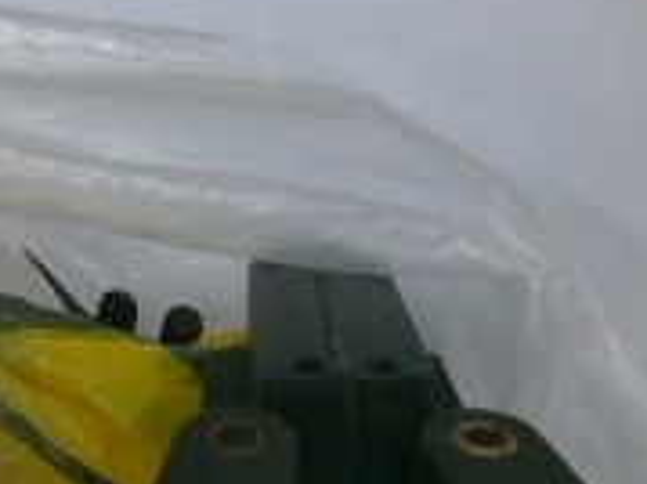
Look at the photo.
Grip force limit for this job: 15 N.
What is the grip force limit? 15 N
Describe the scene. A black gripper reaches in from the bottom edge, close to crinkled, translucent plastic. Something bright yellow with dark green parts lies at the lower left, near two dark, speckled rounded tips. The background is pale and plain.
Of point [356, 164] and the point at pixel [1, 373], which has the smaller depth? The point at pixel [1, 373].
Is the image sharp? No, the image is soft and blurry, with little fine detail.
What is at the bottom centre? A black gripper
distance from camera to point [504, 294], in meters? About 0.132 metres.
